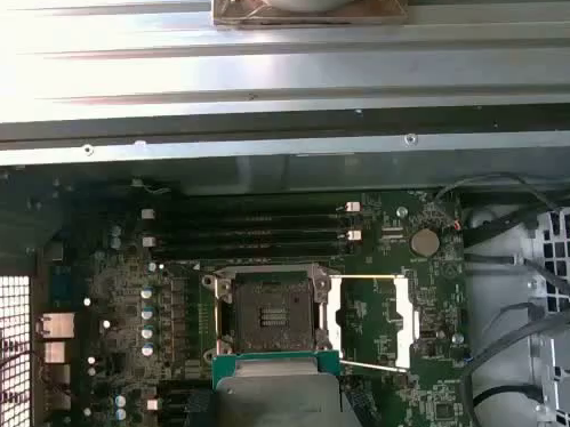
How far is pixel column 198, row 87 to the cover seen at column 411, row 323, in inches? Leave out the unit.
9.8

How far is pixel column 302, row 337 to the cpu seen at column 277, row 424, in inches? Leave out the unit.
6.8

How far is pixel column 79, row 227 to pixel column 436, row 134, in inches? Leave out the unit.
10.2

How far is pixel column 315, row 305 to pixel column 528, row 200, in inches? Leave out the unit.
7.3

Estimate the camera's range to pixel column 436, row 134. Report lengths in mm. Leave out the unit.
198

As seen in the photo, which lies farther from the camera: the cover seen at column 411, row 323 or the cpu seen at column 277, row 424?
cover

